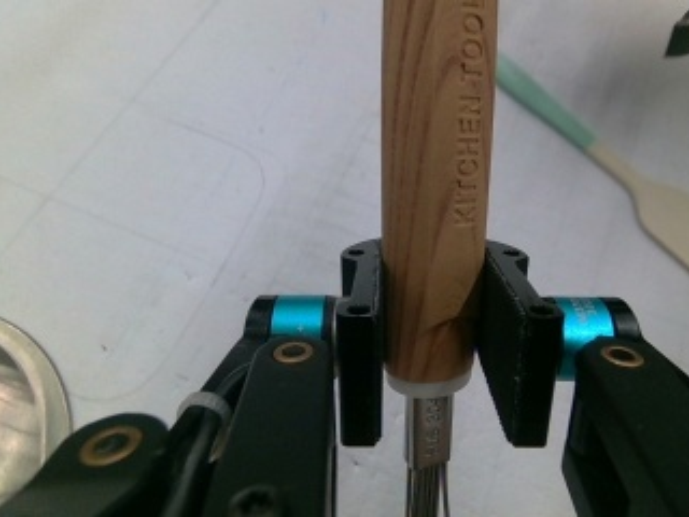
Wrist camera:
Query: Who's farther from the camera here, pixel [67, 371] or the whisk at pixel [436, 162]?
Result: pixel [67, 371]
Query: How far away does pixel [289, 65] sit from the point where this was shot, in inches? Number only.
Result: 11.5
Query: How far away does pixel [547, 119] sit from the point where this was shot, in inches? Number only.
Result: 10.6
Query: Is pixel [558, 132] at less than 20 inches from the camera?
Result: Yes.
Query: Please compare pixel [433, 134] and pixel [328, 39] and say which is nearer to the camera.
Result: pixel [433, 134]
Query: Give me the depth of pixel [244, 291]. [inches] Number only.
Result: 9.1
